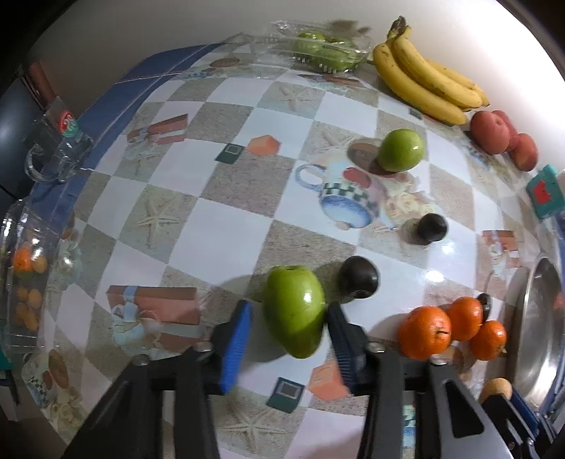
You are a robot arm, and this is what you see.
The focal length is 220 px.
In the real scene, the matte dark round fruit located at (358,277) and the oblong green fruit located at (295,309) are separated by 0.047 metres, point to point.
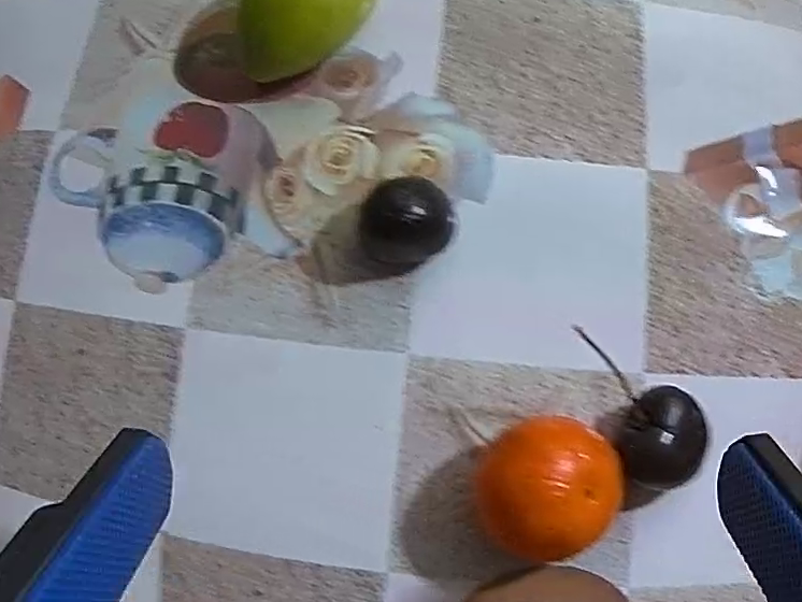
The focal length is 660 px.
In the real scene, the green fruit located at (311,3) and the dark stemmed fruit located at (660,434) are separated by 0.152 metres, point to point.
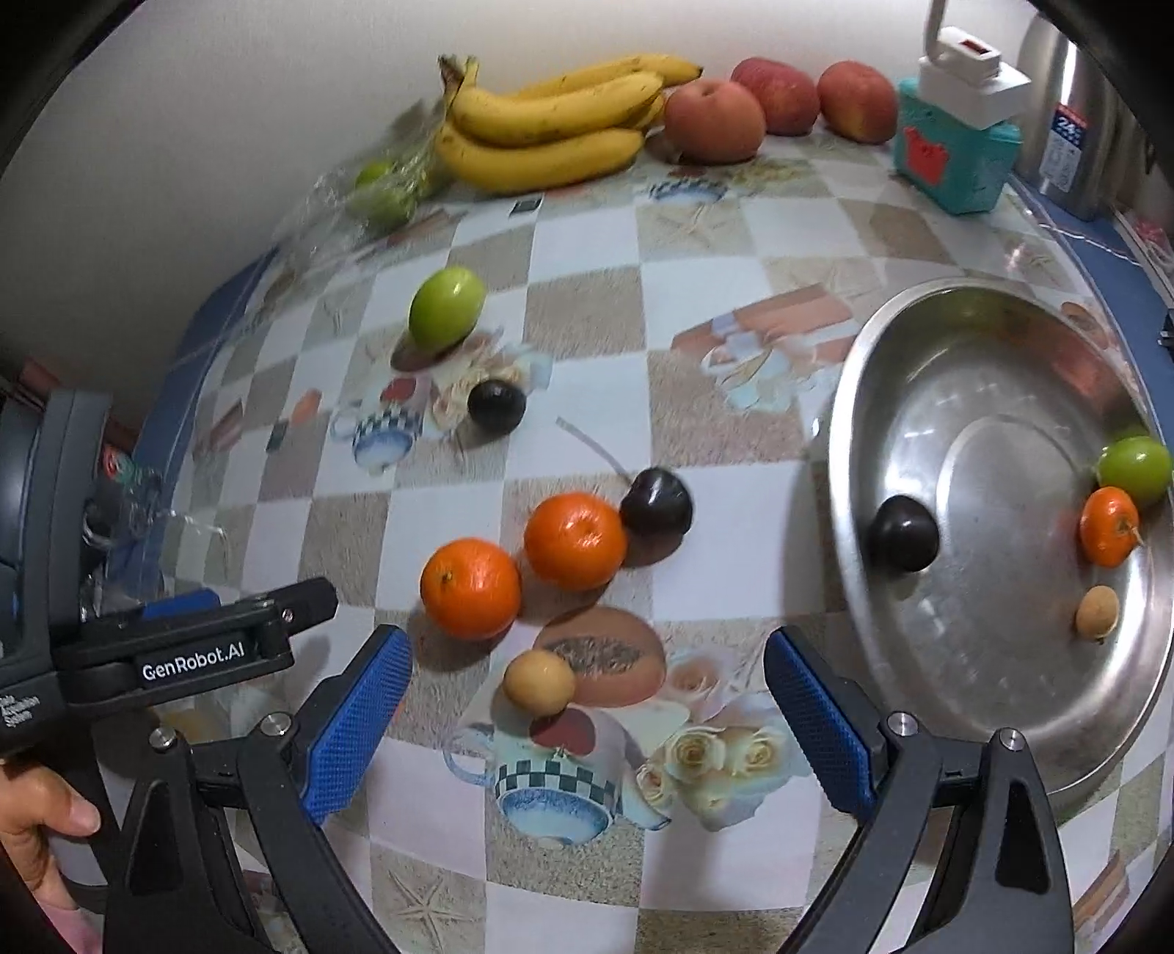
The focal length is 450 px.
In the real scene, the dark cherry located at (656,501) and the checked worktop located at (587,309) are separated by 0.123 metres, point to point.
